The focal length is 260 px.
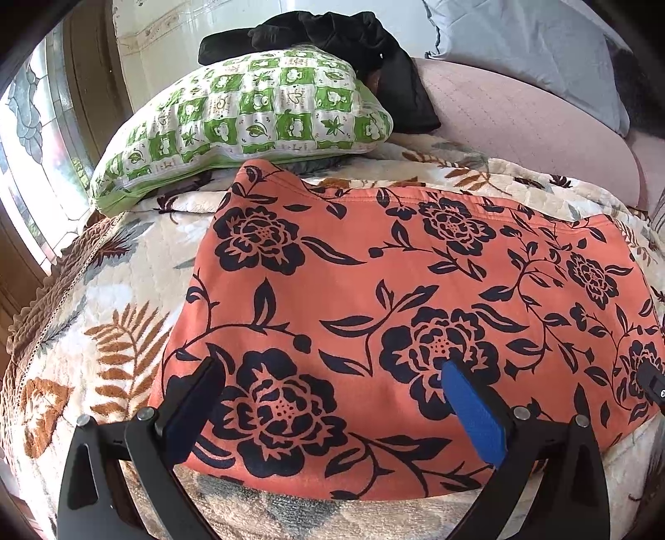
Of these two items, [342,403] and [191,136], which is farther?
[191,136]

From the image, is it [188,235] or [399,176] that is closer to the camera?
[188,235]

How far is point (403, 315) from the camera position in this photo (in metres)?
0.16

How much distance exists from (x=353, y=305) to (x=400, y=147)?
325mm

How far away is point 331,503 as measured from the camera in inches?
4.10

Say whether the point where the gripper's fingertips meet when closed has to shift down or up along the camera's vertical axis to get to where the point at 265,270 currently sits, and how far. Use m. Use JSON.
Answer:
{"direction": "up", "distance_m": 0.045}

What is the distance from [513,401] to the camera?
4.36 inches

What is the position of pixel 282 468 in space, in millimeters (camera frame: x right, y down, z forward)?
(-23, 86, 96)

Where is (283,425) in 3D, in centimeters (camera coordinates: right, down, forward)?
(-2.5, 7.2, 11.6)

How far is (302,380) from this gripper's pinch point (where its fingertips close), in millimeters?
24

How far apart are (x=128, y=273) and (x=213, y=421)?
0.815 ft

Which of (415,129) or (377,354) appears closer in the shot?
(377,354)

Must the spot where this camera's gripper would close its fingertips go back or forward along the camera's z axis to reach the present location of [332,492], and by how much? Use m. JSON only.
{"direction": "back", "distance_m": 0.042}

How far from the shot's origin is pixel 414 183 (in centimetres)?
28.0

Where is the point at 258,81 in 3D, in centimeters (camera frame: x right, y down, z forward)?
(-9.6, -26.9, 24.5)

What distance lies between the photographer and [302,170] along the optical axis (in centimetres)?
34.3

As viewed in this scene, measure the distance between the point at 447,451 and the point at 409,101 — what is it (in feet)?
1.48

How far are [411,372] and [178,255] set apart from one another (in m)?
0.27

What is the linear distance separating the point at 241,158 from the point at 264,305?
25.0 centimetres

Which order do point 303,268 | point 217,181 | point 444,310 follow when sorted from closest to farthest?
point 444,310, point 303,268, point 217,181

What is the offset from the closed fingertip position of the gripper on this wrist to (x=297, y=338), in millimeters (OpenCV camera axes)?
(-20, -4, 18)

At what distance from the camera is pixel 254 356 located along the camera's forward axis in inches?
5.47

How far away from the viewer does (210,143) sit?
27.8cm

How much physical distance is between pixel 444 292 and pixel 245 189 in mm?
188

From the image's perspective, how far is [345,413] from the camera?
123mm

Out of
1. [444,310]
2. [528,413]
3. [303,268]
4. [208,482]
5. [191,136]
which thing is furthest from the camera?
[191,136]

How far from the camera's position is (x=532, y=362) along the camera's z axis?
4.89 inches
